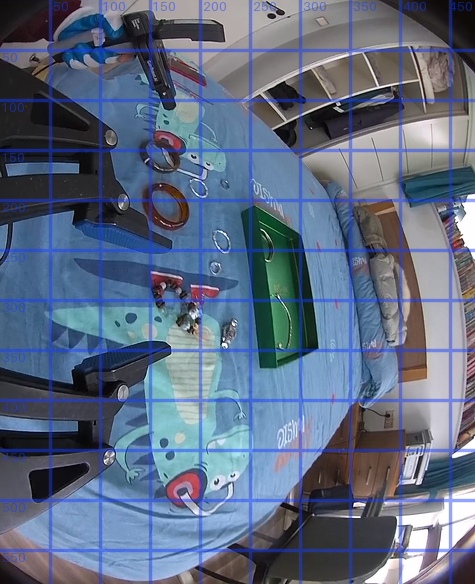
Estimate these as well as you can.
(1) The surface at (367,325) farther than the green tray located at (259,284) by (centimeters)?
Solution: 81.6 cm
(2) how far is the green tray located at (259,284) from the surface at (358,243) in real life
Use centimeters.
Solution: 126.6 cm
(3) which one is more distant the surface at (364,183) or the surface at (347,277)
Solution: the surface at (364,183)
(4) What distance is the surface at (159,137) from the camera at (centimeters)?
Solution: 31.0 cm
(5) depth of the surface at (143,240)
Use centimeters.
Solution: 9.4 cm
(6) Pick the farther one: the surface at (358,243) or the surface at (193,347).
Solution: the surface at (358,243)
